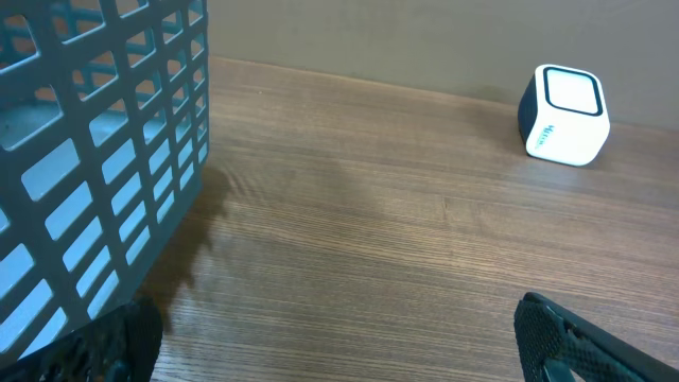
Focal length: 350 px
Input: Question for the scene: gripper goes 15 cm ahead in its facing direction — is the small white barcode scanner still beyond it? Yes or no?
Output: Yes
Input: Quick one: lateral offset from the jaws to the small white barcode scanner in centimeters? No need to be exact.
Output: Right by 28 cm
